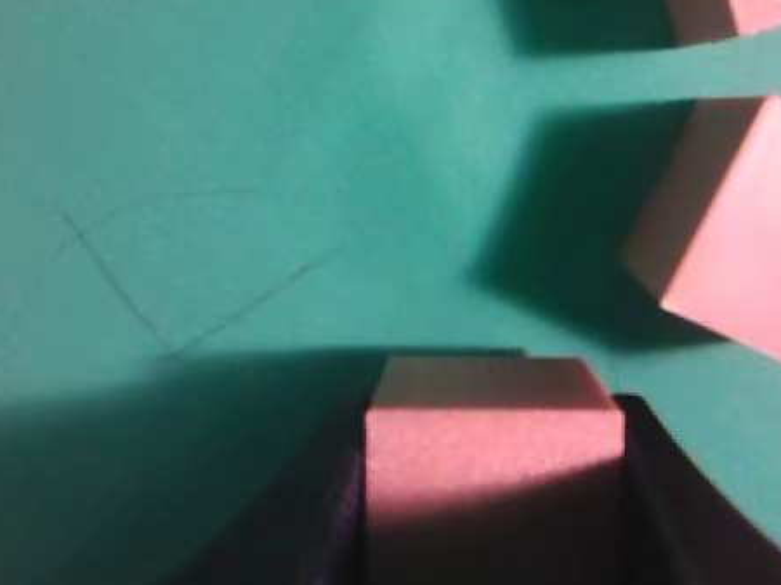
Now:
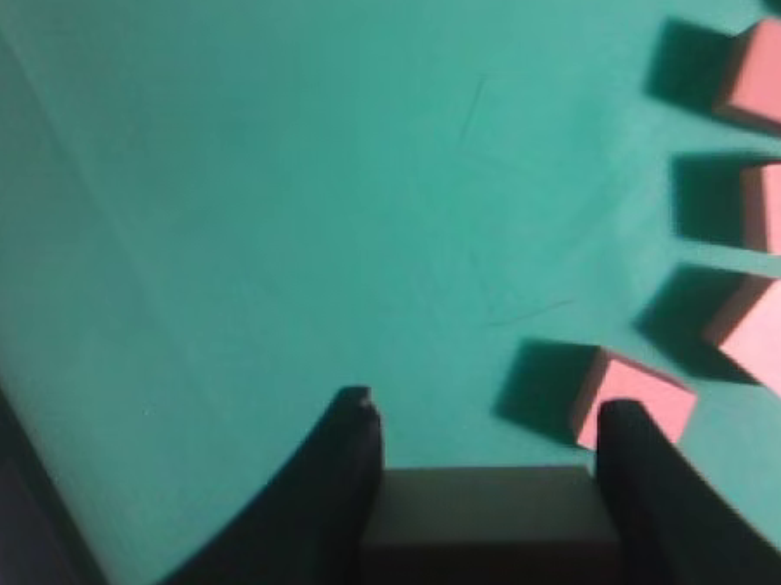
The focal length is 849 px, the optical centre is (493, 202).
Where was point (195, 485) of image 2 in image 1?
out of view
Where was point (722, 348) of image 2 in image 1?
[671, 302]
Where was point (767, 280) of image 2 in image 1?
[745, 105]
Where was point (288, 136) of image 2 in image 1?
out of view
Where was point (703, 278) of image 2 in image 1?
[603, 134]
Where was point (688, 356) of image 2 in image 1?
[605, 314]
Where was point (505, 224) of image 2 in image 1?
[125, 125]
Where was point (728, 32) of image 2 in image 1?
out of view
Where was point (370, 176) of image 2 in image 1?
out of view
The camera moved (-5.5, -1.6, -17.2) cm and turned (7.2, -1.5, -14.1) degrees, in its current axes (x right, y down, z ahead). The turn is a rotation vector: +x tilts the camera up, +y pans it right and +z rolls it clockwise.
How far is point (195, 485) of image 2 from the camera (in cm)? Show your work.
Match in image 1: out of view, so can't triangulate
Estimated depth ≈ 30.2 cm
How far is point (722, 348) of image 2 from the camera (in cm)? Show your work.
Match in image 1: (671, 302)
Lens distortion: small
With the camera's turn undone = (671, 302) rotated by (-7.2, 1.5, 14.1) degrees = (655, 457)
Parallax in y = 457 − 348 = 109 px
Pixels from centre = 457 − 202 = 255 px
Depth = (focal length × move down − pixels from centre × move ahead) ÷ parallax = (849 × (-1.6) − 255 × (-17.2)) ÷ 109 = (-1358.4 − (-4386)) ÷ 109 = 3027.6 ÷ 109 = 27.8 cm
